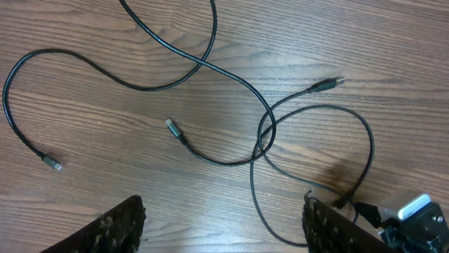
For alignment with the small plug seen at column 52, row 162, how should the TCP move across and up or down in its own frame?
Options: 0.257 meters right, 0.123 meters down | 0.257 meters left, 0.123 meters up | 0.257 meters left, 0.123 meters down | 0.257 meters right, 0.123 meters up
0.257 meters left, 0.123 meters down
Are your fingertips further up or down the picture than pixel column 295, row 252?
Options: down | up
up
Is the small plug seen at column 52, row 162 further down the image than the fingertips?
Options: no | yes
no
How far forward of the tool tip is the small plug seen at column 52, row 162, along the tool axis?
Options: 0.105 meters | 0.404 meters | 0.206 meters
0.206 meters
